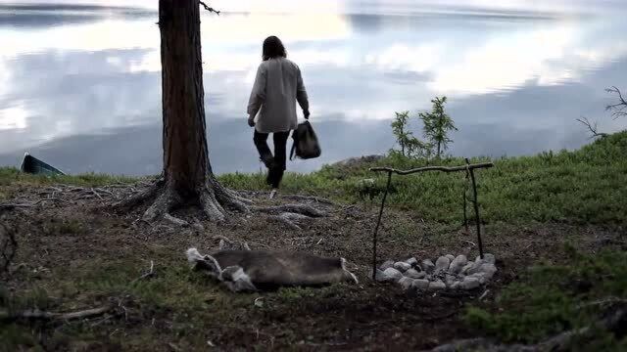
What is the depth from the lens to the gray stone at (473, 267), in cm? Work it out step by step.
Opposite edges: (463, 271), (484, 261)
Real span parallel to the image plane ≈ 20.9 cm
Span in pixels = √((484 - 463)² + (271 - 261)²) = 23 px
Focal length ≈ 740 px
Distance from the camera = focal length · real span / span in pixels = 740 · 20.9 / 23 = 672.4 cm
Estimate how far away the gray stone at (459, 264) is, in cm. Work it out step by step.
Opposite edges: (465, 255), (449, 273)
Real span parallel to the image plane ≈ 22.3 cm
Span in pixels = √((465 - 449)² + (273 - 255)²) = 24 px
Distance from the camera = focal length · real span / span in pixels = 740 · 22.3 / 24 = 687.6 cm
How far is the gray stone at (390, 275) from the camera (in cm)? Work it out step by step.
Opposite edges: (376, 275), (402, 275)
Real span parallel to the image plane ≈ 23.6 cm
Span in pixels = 402 - 376 = 26 px
Distance from the camera = focal length · real span / span in pixels = 740 · 23.6 / 26 = 671.7 cm
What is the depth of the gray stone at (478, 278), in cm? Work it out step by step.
Opposite edges: (465, 276), (488, 280)
Real span parallel to the image plane ≈ 19.9 cm
Span in pixels = √((488 - 465)² + (280 - 276)²) = 23 px
Distance from the camera = focal length · real span / span in pixels = 740 · 19.9 / 23 = 640.3 cm
